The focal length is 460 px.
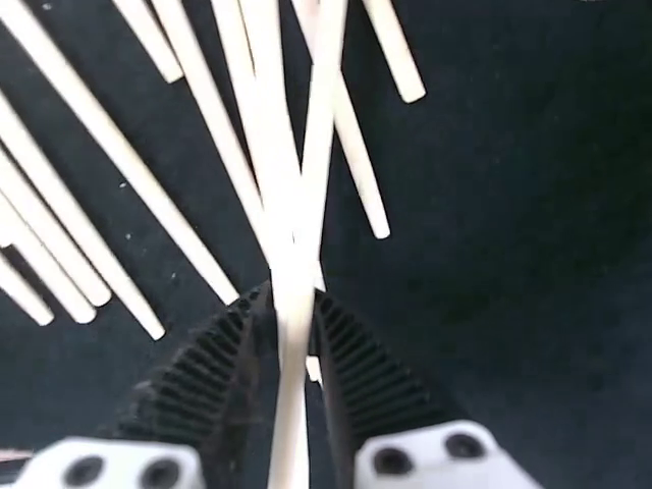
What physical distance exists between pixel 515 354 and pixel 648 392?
5.5 centimetres

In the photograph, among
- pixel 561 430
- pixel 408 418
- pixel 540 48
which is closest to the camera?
pixel 408 418

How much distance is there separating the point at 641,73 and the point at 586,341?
85 mm

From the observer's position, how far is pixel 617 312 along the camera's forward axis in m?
0.151

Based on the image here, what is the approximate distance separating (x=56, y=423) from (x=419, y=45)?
16.8 centimetres

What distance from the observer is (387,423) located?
8.5 centimetres

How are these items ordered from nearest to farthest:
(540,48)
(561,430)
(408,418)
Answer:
1. (408,418)
2. (540,48)
3. (561,430)

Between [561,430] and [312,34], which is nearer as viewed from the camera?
[312,34]

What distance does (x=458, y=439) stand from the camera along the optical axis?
0.253ft

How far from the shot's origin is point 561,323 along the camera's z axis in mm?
152

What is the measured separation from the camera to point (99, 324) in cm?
14.6

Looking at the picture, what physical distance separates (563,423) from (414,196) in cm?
10.7

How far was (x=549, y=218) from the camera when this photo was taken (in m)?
0.137

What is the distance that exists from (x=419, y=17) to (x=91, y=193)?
99 millimetres

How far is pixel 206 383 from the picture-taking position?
0.093 metres

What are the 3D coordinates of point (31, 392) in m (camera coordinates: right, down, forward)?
(-0.097, 0.052, 0.156)

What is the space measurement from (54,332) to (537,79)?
160 mm

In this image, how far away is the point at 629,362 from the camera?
0.159 metres

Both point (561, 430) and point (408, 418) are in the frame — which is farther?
point (561, 430)

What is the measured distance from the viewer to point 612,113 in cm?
12.6

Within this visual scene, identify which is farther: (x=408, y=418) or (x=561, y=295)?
(x=561, y=295)

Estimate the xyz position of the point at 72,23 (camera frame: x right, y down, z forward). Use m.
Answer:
(-0.060, -0.052, 0.113)

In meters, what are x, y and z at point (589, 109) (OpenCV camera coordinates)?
(0.072, -0.035, 0.125)
